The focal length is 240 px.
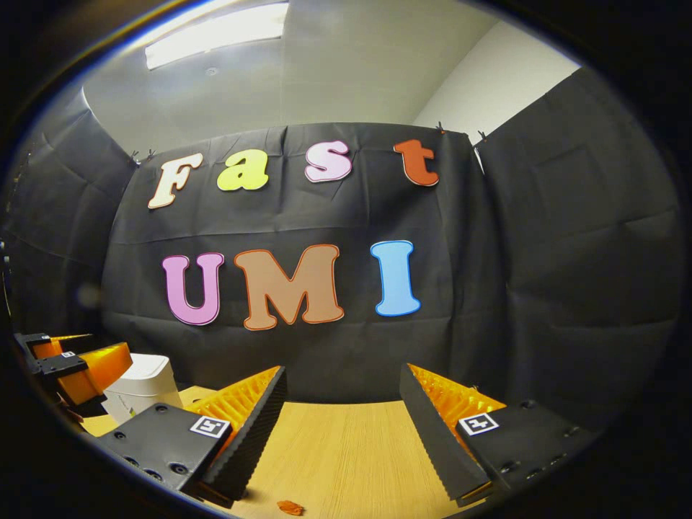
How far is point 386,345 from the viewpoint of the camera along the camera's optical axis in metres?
0.744

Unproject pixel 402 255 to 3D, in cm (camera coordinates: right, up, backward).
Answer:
(19.8, 1.9, -81.4)

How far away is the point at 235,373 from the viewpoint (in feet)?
2.393

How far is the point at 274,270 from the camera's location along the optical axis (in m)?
0.792

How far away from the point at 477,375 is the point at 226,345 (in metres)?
0.969

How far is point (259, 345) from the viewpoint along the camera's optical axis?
0.749 meters

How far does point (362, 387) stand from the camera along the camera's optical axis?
2.355 ft

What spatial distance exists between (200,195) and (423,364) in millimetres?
1147

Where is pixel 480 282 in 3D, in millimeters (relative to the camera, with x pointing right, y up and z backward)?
(509, -87, -794)

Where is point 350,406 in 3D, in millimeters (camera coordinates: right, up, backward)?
(23, -580, -687)

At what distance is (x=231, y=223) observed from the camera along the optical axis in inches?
32.49

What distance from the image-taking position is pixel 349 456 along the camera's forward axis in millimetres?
378

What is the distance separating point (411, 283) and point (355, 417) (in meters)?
0.550

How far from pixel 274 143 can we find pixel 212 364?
3.631 feet

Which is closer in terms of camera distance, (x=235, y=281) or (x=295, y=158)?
(x=235, y=281)

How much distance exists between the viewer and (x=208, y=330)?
741 mm

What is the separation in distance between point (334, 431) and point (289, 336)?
0.393m

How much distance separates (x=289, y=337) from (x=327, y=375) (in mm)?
202

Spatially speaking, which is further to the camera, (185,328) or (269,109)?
(269,109)

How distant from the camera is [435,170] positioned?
0.964 m
